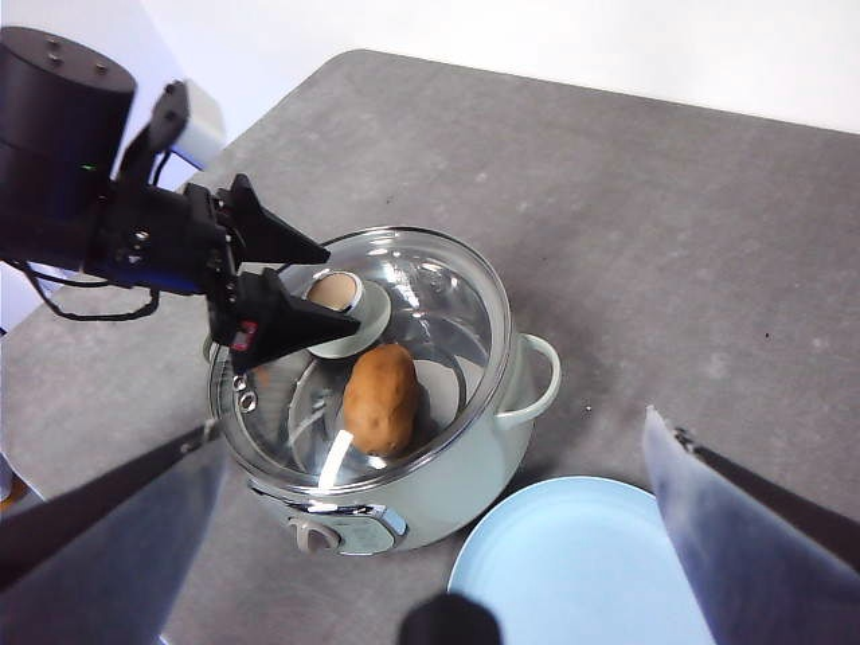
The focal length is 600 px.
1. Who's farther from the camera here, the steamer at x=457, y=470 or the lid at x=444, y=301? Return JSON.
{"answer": "lid"}
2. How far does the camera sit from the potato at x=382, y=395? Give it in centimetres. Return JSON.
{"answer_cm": 46.6}
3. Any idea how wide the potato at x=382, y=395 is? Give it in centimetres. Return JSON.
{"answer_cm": 6.0}
